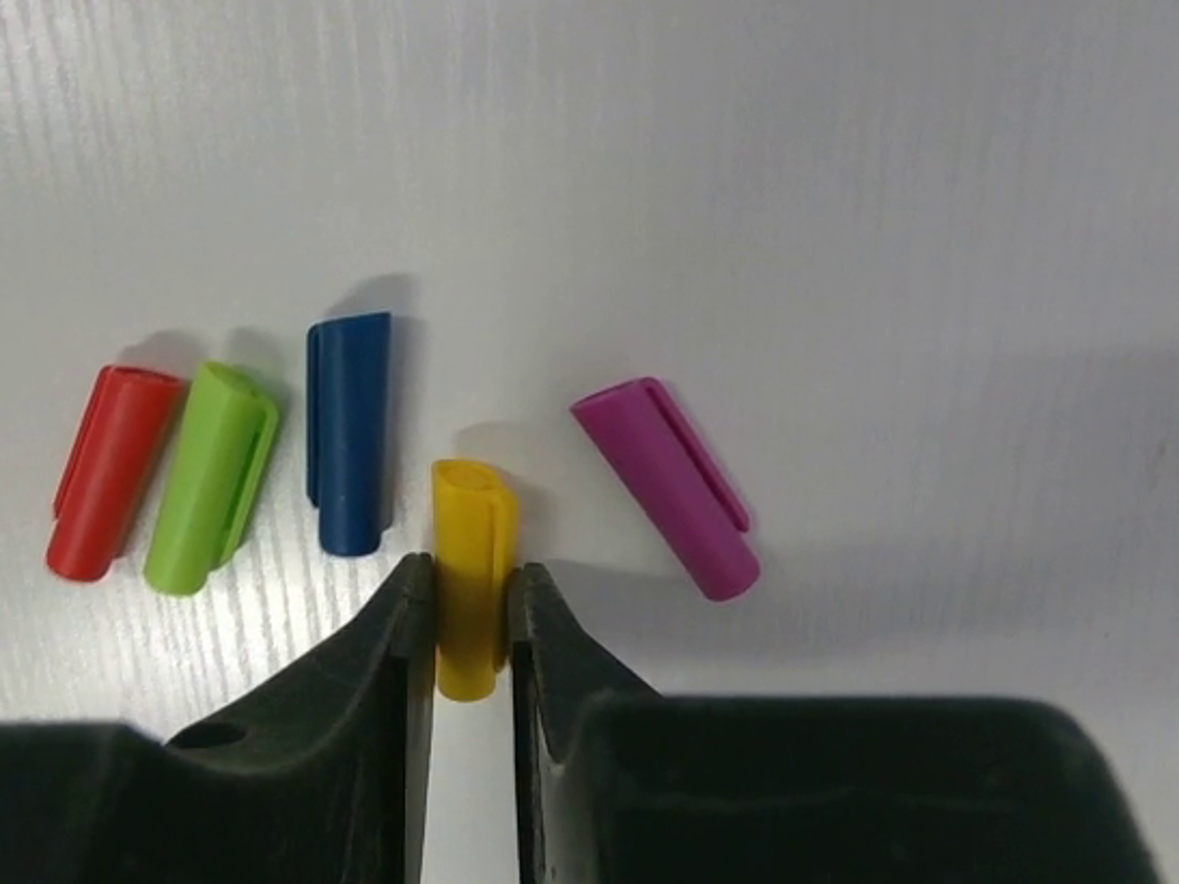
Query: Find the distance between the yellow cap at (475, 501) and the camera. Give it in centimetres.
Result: 14.0 centimetres
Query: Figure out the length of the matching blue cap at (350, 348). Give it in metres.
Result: 0.040 metres
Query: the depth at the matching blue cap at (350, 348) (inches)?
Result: 5.3 inches
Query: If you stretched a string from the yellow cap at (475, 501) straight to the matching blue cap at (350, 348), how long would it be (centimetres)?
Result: 3.2 centimetres
